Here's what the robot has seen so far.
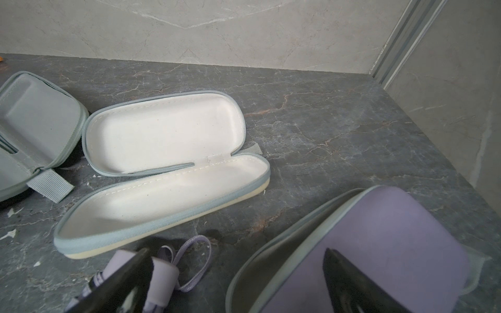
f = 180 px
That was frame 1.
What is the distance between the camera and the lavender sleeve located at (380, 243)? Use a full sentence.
From the lens, the lavender sleeve located at (380, 243) is about 12 centimeters away.
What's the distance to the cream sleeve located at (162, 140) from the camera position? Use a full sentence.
In this image, the depth of the cream sleeve located at (162, 140) is roughly 20 centimeters.
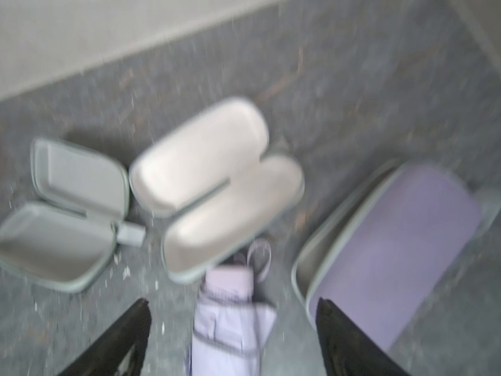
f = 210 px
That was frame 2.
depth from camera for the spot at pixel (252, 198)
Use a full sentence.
The distance from the camera to the spot at pixel (252, 198) is 26 centimeters.
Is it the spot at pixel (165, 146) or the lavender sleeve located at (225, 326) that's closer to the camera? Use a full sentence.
Comparing the spot at pixel (165, 146) with the lavender sleeve located at (225, 326), the nearer to the camera is the lavender sleeve located at (225, 326).
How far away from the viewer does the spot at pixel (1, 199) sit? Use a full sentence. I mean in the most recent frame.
The distance from the camera to the spot at pixel (1, 199) is 32 centimeters.
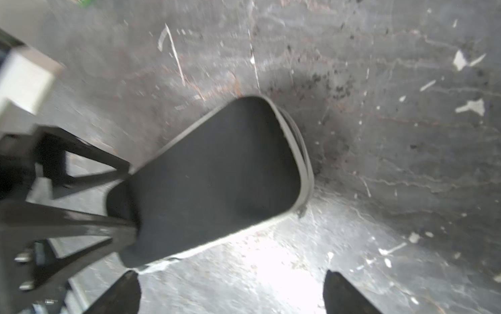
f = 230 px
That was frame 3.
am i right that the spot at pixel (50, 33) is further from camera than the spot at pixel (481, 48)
yep
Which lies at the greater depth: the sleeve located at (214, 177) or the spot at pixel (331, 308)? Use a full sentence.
In terms of distance to the camera, between the sleeve located at (214, 177) and the spot at pixel (331, 308) the larger belongs to the sleeve located at (214, 177).
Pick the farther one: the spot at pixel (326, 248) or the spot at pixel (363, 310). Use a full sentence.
Checking the spot at pixel (326, 248) against the spot at pixel (363, 310), the farther from the camera turns out to be the spot at pixel (326, 248).
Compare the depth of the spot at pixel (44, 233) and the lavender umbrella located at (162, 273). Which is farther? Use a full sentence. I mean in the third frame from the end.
Comparing the spot at pixel (44, 233) with the lavender umbrella located at (162, 273), the object at greater depth is the spot at pixel (44, 233).
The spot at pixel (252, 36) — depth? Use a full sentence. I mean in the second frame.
The camera is separated from the spot at pixel (252, 36) by 35 centimeters.
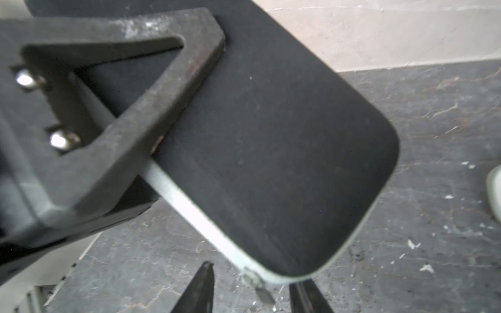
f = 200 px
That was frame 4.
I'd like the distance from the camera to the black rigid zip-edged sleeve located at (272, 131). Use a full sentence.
The depth of the black rigid zip-edged sleeve located at (272, 131) is 8 centimeters.
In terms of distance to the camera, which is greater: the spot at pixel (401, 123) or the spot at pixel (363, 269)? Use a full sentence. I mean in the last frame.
For the spot at pixel (401, 123) versus the spot at pixel (363, 269), the deeper object is the spot at pixel (401, 123).
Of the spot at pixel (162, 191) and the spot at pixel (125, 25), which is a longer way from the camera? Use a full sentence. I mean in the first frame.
Checking the spot at pixel (162, 191) against the spot at pixel (125, 25), the farther from the camera turns out to be the spot at pixel (125, 25).
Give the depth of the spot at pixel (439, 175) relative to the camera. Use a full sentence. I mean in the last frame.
The camera is separated from the spot at pixel (439, 175) by 26 centimeters.
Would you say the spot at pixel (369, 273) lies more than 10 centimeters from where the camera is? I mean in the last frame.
yep
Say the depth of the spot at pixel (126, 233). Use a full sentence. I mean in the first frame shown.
The photo places the spot at pixel (126, 233) at a depth of 12 centimeters.
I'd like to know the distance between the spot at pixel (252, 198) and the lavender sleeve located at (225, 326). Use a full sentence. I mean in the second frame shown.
As the crow flies, the spot at pixel (252, 198) to the lavender sleeve located at (225, 326) is 13 centimeters.
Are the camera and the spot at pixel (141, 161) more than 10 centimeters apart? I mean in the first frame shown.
yep
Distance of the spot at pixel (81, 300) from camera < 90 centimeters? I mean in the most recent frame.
yep
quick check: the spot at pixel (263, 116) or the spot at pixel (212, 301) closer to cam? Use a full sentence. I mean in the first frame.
Of the spot at pixel (263, 116) and the spot at pixel (212, 301), the shallower in depth is the spot at pixel (212, 301).
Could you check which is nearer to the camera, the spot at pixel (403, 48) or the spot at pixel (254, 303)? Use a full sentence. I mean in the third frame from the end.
In the depth comparison of the spot at pixel (403, 48) and the spot at pixel (254, 303), the closer one is the spot at pixel (254, 303).
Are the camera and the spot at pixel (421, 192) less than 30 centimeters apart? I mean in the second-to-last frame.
yep
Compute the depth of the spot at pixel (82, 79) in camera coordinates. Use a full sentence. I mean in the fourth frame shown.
Measured from the camera, the spot at pixel (82, 79) is 8 centimeters away.
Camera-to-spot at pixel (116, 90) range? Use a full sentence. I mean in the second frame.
As far as I can tell, the spot at pixel (116, 90) is 35 centimeters from the camera.
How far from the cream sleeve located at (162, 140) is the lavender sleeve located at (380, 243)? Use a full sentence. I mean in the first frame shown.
The direct distance between the lavender sleeve located at (380, 243) and the cream sleeve located at (162, 140) works out to 21 centimeters.
